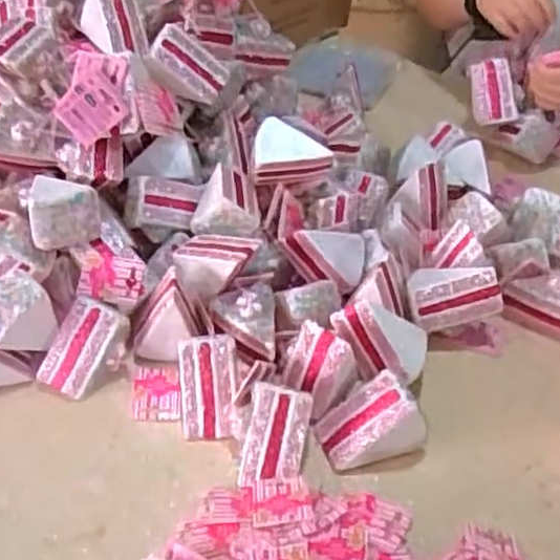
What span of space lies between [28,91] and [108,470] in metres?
0.468

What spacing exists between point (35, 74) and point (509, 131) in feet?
2.254

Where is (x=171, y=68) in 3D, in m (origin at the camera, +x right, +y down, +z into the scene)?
(-0.124, -0.241, 0.807)

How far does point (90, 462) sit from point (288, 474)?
180 mm

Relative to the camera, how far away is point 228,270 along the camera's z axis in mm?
728

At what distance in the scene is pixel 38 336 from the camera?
0.708m

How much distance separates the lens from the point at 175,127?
82.3 centimetres

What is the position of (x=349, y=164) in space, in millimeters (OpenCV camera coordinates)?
(94, -158, 982)

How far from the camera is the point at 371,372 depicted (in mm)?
696

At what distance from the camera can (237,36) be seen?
94.6cm

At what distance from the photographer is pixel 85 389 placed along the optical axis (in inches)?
27.60

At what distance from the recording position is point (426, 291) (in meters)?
0.765

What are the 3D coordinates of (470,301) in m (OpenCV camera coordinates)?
(0.197, 0.022, 0.771)

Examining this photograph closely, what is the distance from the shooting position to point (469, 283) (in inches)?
30.16

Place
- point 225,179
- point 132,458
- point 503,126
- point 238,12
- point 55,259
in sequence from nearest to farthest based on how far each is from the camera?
1. point 132,458
2. point 55,259
3. point 225,179
4. point 238,12
5. point 503,126

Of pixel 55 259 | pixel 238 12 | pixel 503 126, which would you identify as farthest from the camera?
pixel 503 126

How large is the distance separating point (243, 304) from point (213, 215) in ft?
0.361

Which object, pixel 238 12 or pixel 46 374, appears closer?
pixel 46 374

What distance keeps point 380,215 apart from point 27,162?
0.433m

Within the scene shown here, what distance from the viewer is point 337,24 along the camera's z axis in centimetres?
136.9

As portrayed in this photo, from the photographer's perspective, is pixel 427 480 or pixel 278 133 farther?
pixel 278 133

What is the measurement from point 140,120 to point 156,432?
34.1 centimetres

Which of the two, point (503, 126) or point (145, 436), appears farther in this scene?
point (503, 126)
